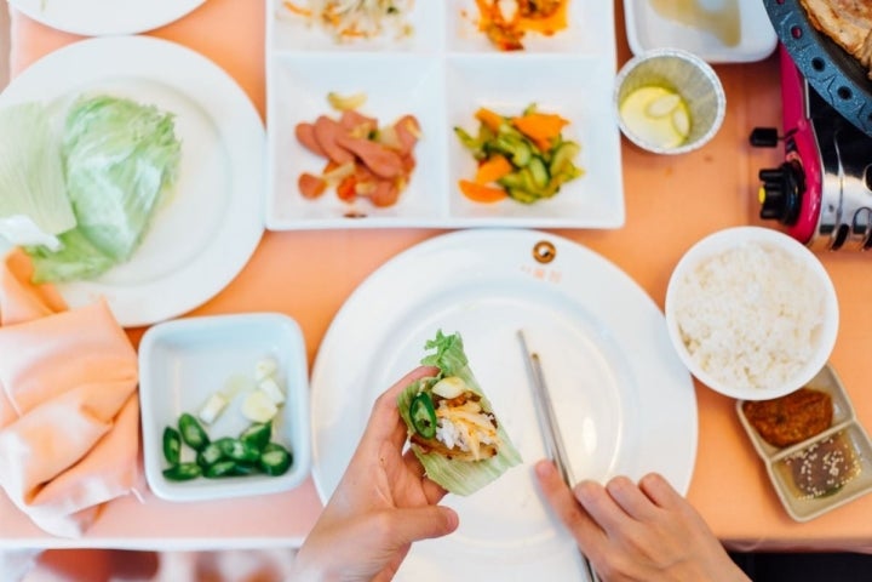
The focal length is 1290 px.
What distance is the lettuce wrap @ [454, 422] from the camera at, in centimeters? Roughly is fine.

It's about 77 centimeters away.

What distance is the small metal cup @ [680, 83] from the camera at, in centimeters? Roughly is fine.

It's about 89 centimeters away.

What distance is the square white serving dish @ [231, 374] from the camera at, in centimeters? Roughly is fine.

It's about 86 centimeters away.

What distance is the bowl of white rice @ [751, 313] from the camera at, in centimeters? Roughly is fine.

It's about 86 centimeters away.

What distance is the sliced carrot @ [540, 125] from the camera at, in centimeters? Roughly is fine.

It's about 90 centimeters away.

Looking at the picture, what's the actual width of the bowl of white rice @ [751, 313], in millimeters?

That'd be about 117 millimeters.

